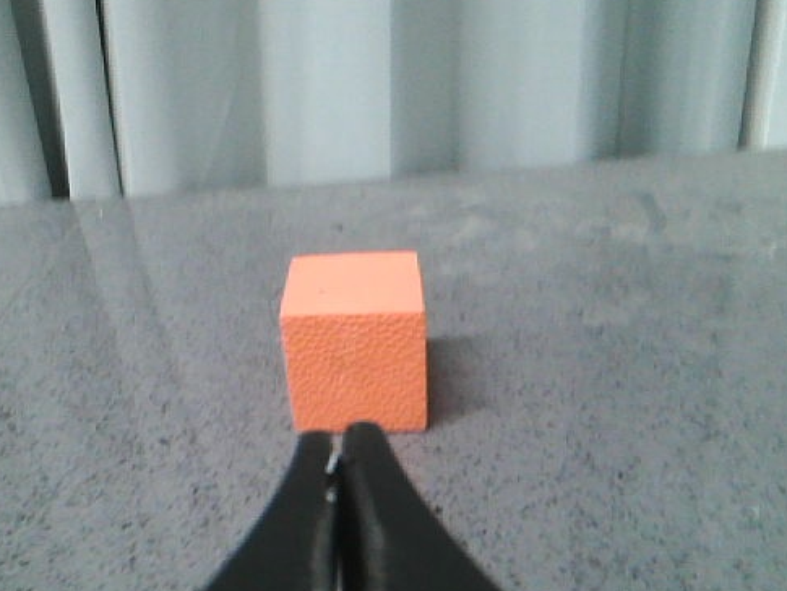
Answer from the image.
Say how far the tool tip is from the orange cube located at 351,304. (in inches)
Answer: 8.5 inches
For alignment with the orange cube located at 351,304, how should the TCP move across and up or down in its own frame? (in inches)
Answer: right 0.1 inches / down 2.3 inches
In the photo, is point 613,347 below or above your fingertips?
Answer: above
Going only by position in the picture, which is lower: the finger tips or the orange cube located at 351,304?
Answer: the finger tips
